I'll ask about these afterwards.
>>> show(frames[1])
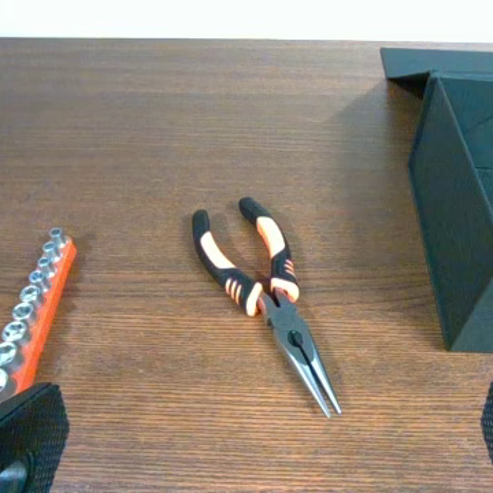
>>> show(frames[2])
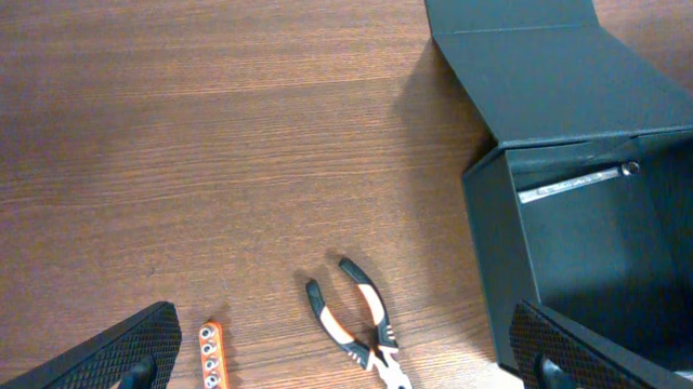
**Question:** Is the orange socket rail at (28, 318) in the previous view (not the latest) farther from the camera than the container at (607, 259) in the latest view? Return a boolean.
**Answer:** false

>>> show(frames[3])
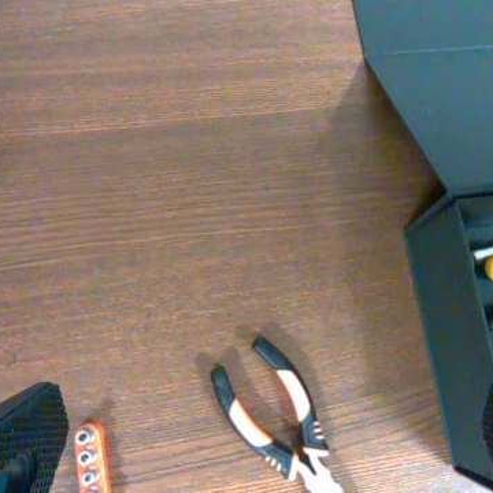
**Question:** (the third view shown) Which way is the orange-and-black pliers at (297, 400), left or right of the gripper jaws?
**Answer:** right

